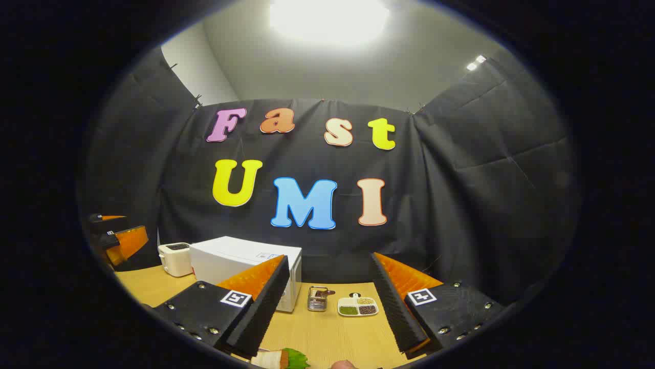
| depth of the point at (417,208) | 85.2cm |
| the point at (202,234) depth | 74.1cm |
| the point at (334,305) depth value | 50.1cm |
| estimated depth of the point at (265,234) | 79.6cm |
| depth at the point at (444,173) | 76.2cm |
